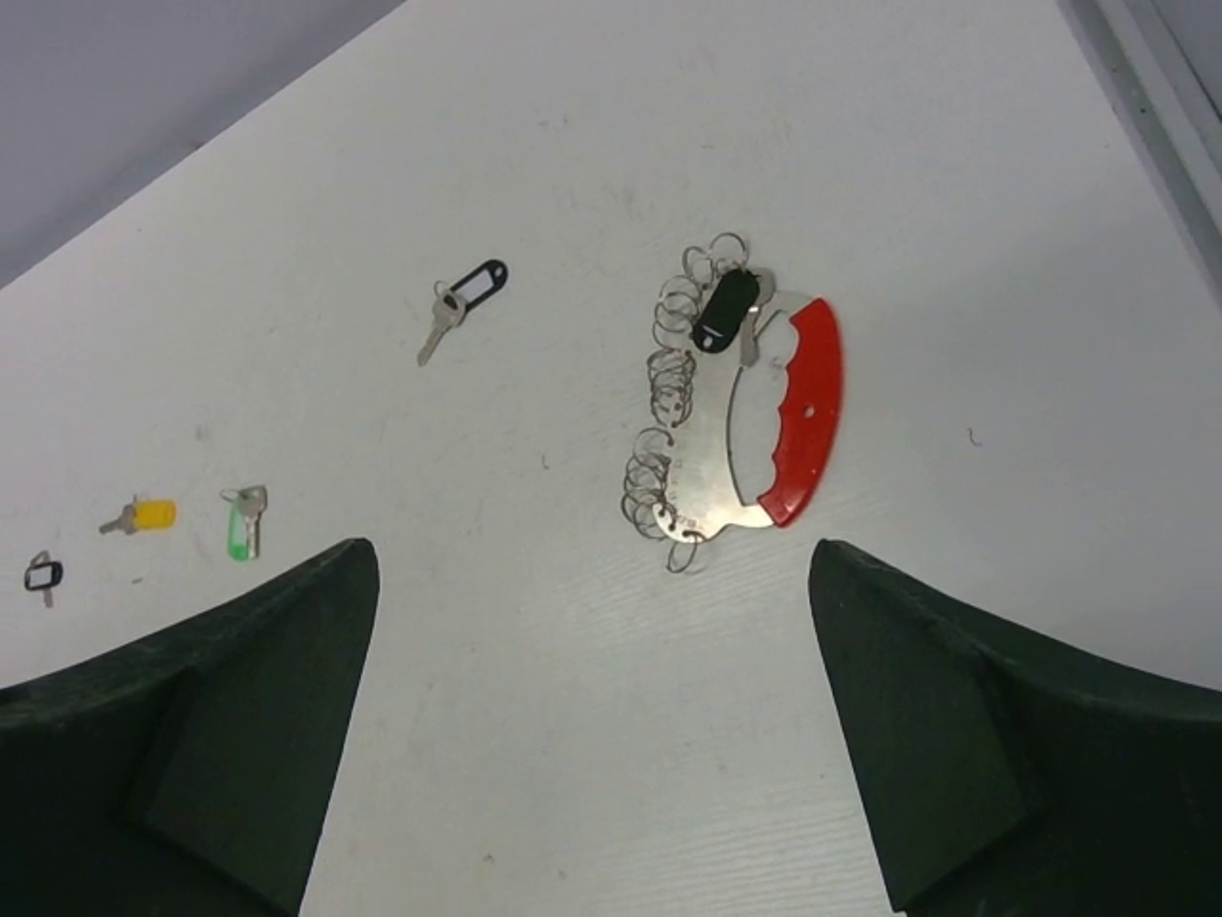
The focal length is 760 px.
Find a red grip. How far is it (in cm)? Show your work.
Position in the image: (816, 367)
Edge pixels: (787, 523), (826, 305)
Size in pixels = √((826 - 787)² + (523 - 305)²) = 221 px
Actual size ≈ 11.4 cm
Distance from the camera = focal length · actual size / size in pixels = 760 · 11.4 / 221 = 39.2 cm
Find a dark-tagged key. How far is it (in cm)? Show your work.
Position in the image: (736, 295)
Edge pixels: (704, 349), (748, 272)
Size in pixels = √((748 - 704)² + (349 - 272)²) = 89 px
Actual size ≈ 4.8 cm
Distance from the camera = focal length · actual size / size in pixels = 760 · 4.8 / 89 = 41.0 cm
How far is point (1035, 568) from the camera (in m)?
0.326
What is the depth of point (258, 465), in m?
0.552
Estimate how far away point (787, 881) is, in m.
0.349
